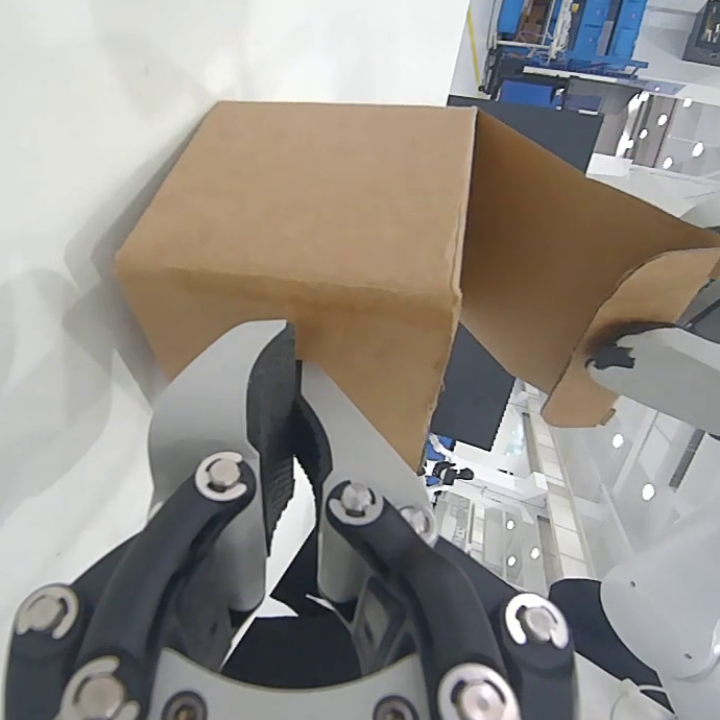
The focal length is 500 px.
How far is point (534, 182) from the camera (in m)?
0.141
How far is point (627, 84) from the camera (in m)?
6.046
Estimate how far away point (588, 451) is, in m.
6.195
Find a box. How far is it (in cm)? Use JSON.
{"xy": [372, 226], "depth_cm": 12.4}
